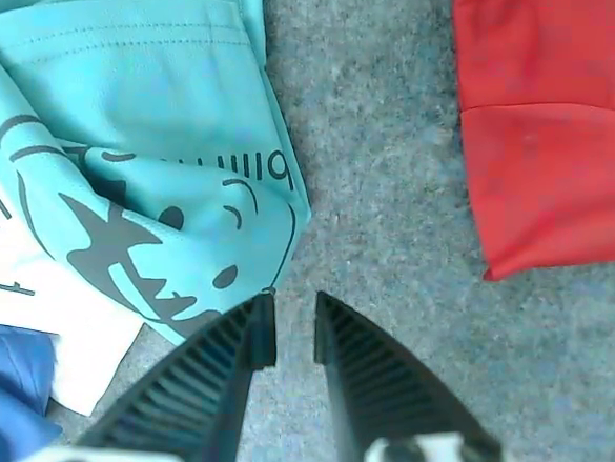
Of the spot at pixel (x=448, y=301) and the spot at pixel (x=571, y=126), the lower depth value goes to the spot at pixel (x=571, y=126).
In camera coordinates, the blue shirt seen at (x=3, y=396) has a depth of 22.9 centimetres.
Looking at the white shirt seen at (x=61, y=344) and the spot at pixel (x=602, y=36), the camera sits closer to the spot at pixel (x=602, y=36).
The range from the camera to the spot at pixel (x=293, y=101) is 22.7 centimetres.
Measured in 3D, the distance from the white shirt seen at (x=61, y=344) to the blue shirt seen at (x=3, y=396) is 3.4 centimetres.
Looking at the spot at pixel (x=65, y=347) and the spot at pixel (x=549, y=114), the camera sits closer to the spot at pixel (x=549, y=114).
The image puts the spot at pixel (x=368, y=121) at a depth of 22.8 centimetres.
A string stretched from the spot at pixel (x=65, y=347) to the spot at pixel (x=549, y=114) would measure 25.7 centimetres.
